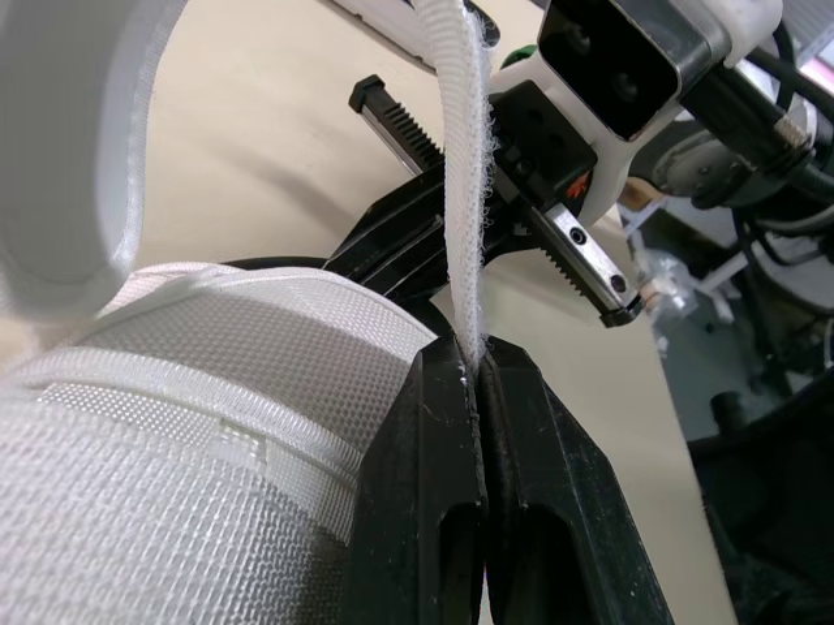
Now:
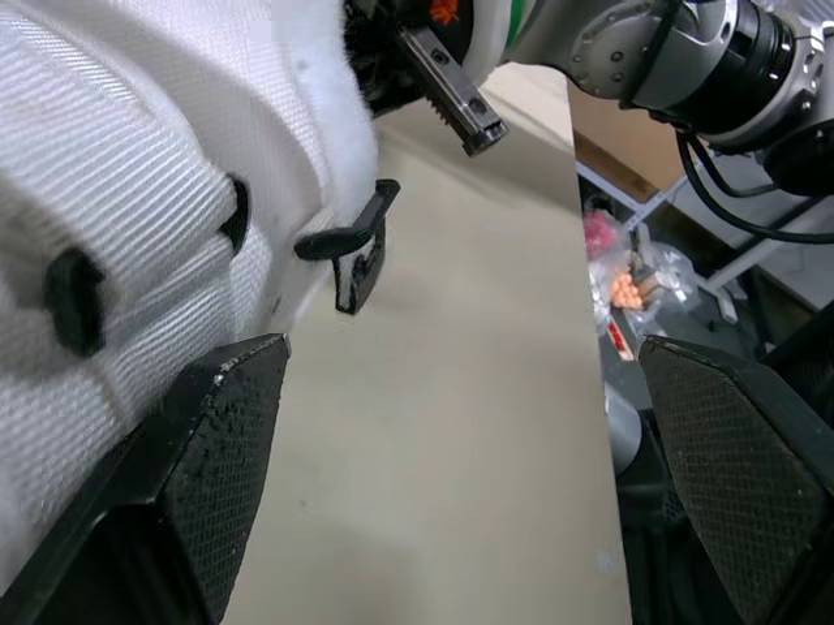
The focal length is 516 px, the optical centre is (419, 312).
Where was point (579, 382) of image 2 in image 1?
[694, 511]
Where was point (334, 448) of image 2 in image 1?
out of view
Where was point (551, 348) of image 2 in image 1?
[664, 478]
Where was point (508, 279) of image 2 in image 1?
[612, 405]
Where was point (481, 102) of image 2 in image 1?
[622, 279]
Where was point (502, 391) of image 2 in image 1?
hidden
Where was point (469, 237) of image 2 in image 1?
[570, 364]
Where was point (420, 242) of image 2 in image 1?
hidden
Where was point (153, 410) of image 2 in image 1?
on the gripper
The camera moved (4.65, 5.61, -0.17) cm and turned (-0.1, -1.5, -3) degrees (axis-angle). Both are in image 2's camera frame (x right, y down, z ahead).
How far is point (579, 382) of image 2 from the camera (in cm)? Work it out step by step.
In image 1: (694, 511)
Lens distortion: small
Without the rotation = (694, 511) rotated by (0.1, 1.5, 3) degrees = (700, 527)
Disparity in y = 527 − 382 = 145 px
Pixels from centre = 527 − 312 = 215 px
Depth = (focal length × move down − pixels from centre × move ahead) ÷ disparity = (516 × 5.61 − 215 × (-0.17)) ÷ 145 = (2894.76 − (-36.55)) ÷ 145 = 2931.31 ÷ 145 = 20.2 cm
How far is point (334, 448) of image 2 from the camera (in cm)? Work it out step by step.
In image 1: out of view, so can't triangulate
Estimated depth ≈ 13.2 cm
